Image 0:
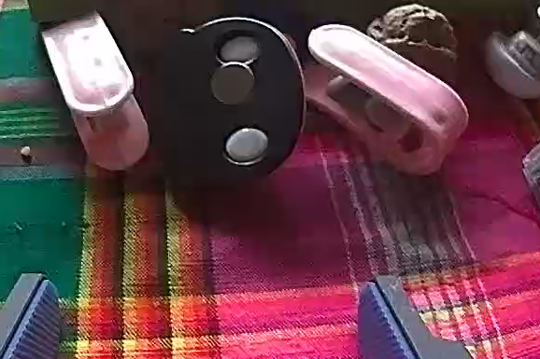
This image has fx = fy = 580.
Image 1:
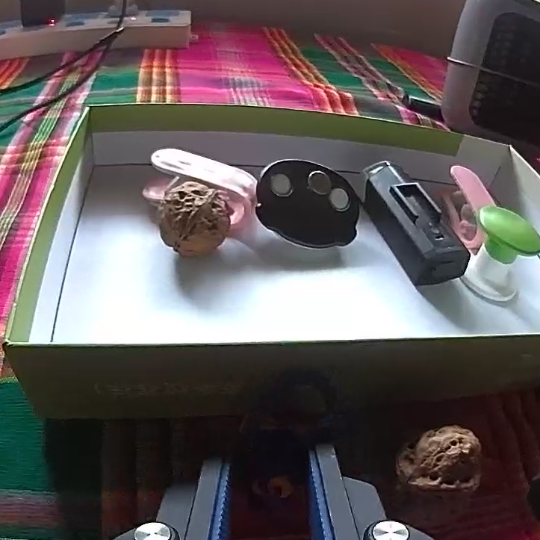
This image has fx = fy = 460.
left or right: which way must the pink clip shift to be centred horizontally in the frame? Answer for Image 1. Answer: Left
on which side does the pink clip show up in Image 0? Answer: Right
